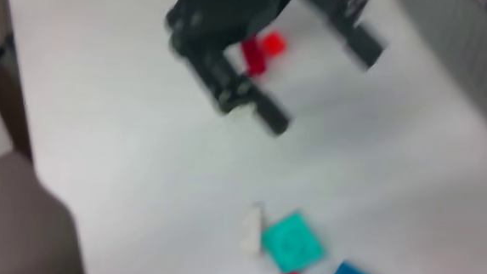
What width must the gripper clear to close on the teal block?

~1.3 in

Please tell me the depth of the teal block as seen from the camera.

~13.3 in

